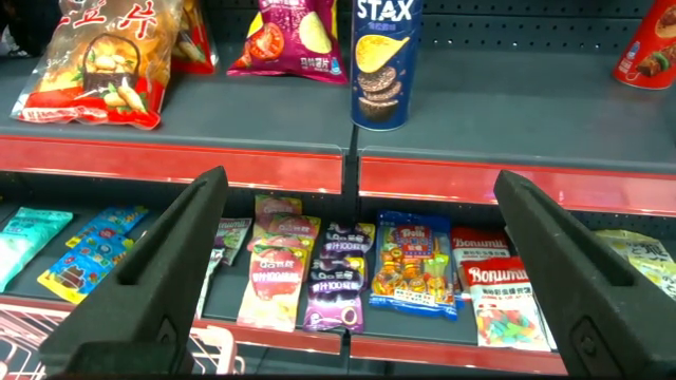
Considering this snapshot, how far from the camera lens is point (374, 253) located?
2.416ft

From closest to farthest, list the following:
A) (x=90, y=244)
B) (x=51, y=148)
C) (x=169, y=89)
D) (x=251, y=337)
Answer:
(x=51, y=148)
(x=169, y=89)
(x=251, y=337)
(x=90, y=244)

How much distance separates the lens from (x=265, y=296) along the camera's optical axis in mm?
666

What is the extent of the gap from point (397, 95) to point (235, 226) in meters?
0.552

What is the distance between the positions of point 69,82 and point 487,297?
718 millimetres

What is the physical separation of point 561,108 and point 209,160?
413mm

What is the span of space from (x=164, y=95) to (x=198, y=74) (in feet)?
0.239

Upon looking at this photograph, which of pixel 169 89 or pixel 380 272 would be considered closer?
pixel 169 89

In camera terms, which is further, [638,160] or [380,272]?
[380,272]

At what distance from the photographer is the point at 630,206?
34.2 centimetres

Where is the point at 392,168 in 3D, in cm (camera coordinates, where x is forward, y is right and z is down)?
(34.6, 5.2, -2.6)

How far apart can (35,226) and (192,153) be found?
800mm

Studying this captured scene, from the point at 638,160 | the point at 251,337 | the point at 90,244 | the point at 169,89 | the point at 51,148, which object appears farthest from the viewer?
the point at 90,244

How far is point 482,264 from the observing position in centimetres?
69.9

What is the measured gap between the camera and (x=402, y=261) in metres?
0.703

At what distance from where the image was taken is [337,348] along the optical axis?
0.630 m

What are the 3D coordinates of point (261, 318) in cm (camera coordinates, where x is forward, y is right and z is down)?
(64.5, -14.5, 22.9)

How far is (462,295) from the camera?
68.0 cm

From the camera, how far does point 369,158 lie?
34.6cm

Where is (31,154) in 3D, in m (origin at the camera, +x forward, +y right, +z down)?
(0.399, -0.355, -0.046)

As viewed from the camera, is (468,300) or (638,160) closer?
(638,160)

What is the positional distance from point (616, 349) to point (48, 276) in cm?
95.1

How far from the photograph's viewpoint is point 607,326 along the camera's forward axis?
7.7 centimetres
